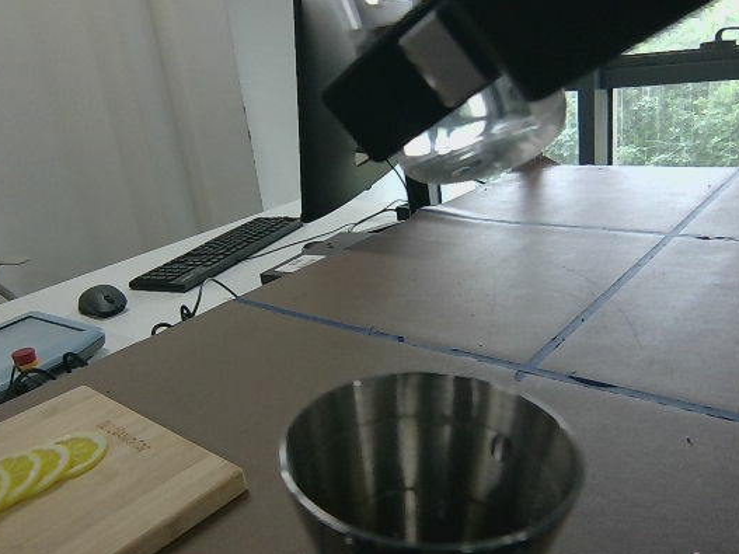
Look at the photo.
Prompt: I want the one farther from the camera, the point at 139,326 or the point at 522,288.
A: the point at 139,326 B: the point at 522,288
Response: A

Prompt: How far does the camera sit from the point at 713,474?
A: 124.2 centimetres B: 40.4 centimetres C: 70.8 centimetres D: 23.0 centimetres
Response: B

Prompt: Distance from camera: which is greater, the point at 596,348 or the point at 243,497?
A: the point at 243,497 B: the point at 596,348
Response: B

